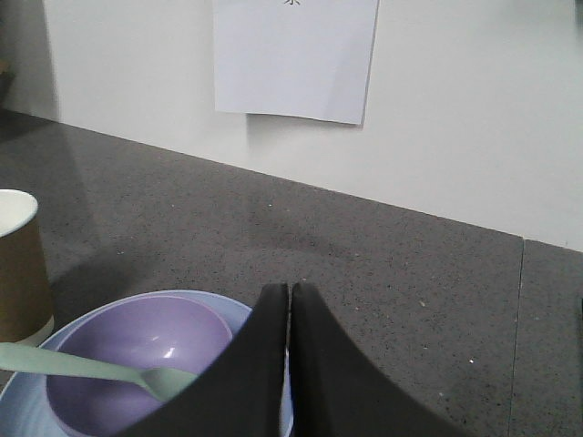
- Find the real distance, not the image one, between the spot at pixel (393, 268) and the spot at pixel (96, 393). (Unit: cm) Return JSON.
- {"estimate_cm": 34.7}
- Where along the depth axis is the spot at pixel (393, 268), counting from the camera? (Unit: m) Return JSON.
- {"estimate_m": 0.557}
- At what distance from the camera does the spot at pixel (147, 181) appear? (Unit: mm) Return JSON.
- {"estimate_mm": 741}
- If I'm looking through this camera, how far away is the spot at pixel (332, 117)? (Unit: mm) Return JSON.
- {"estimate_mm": 657}
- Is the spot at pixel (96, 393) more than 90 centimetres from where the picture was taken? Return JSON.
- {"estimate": false}
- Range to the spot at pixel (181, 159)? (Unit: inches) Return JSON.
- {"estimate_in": 32.2}
